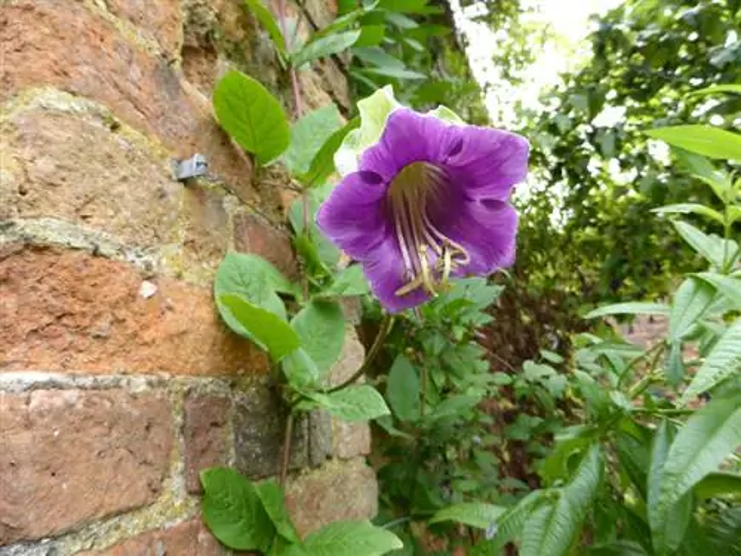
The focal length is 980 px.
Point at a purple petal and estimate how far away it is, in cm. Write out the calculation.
Location: (411, 143)
Edges: (360, 160), (464, 126)
Size in the image = √((464 - 360)² + (160 - 126)²) = 109 px
True size ≈ 3.3 cm
Distance = focal length × true size / size in the image = 980 × 3.3 / 109 = 29.7 cm
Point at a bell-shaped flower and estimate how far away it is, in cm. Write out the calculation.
Location: (424, 199)
Edges: (359, 261), (504, 131)
Size in the image = √((504 - 359)² + (261 - 131)²) = 195 px
True size ≈ 6.4 cm
Distance = focal length × true size / size in the image = 980 × 6.4 / 195 = 32.2 cm
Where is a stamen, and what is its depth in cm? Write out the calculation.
Location: (423, 230)
Edges: (412, 163), (433, 295)
Size in the image = √((433 - 412)² + (295 - 163)²) = 134 px
True size ≈ 4.4 cm
Distance = focal length × true size / size in the image = 980 × 4.4 / 134 = 32.2 cm
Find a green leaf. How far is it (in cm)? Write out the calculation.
Location: (251, 116)
Edges: (223, 77), (279, 154)
Size in the image = √((279 - 223)² + (154 - 77)²) = 95 px
True size ≈ 3.4 cm
Distance = focal length × true size / size in the image = 980 × 3.4 / 95 = 35.1 cm
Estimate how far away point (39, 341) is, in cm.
27.1
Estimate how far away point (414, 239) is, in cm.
32.6
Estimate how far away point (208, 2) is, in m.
0.370
